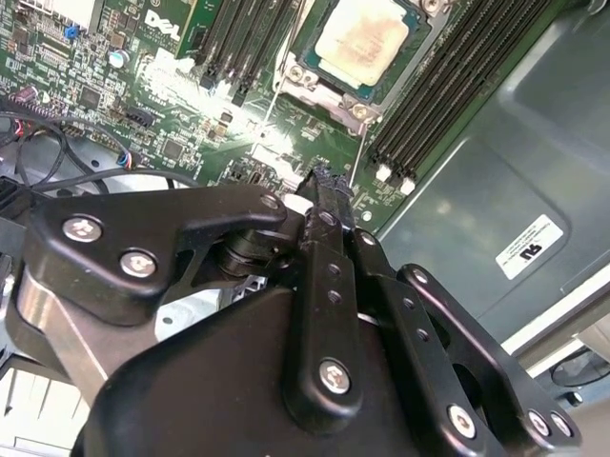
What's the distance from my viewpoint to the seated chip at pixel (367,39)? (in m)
approximately 0.212 m
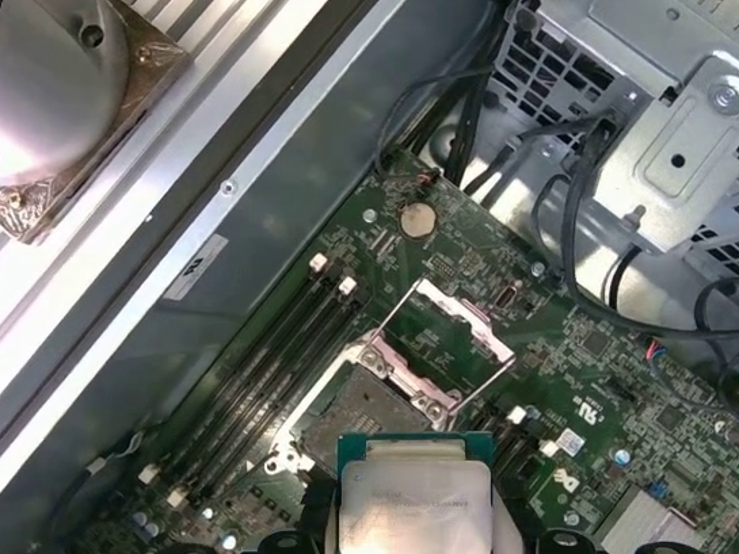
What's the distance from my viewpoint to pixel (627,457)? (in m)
approximately 0.285 m
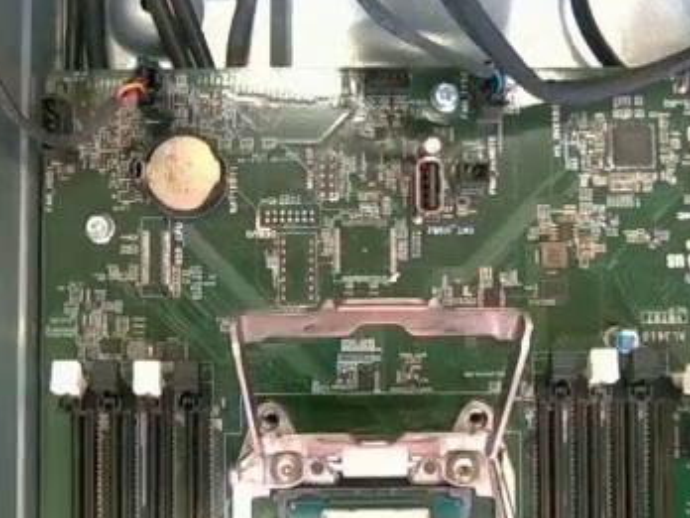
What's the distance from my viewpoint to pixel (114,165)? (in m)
approximately 0.217 m
